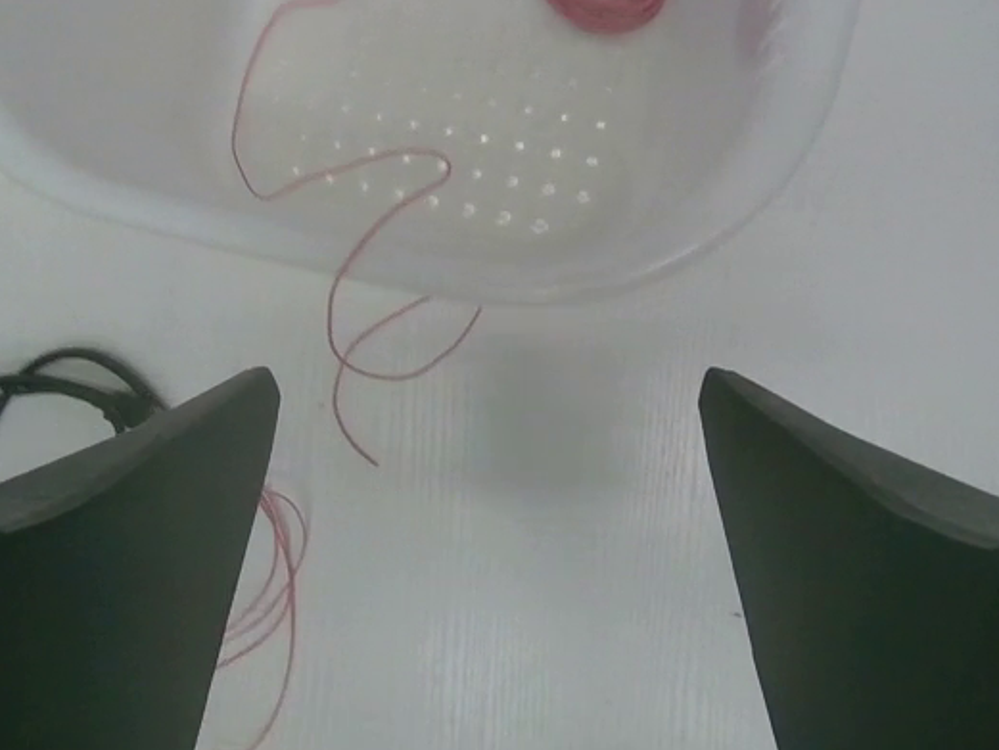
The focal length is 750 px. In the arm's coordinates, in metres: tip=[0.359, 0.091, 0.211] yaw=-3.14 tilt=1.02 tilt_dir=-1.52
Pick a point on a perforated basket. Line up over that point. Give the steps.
Perforated basket: pixel (89, 33)
Where the gripper would land: (526, 410)
Offset right in the image: about -0.163 m
Offset up in the image: about 0.143 m
Image right, in the arm's axes = (cos(yaw), sin(yaw)) = (cos(-3.14), sin(-3.14)) = (-1.000, -0.002)
Image up, in the arm's axes = (-sin(yaw), cos(yaw)) = (0.002, -1.000)
Move = offset right * image right + offset up * image up = -0.163 * (-1.000, -0.002) + 0.143 * (0.002, -1.000) = (0.163, -0.143) m
New position = tip + move = (0.359, 0.091) + (0.163, -0.143) = (0.522, -0.052) m
Distance to move = sqrt(0.163^2 + (-0.143)^2) = 0.217 m
Lined up before moving (within 0.02 m)? 0.217 >= 0.02, so no
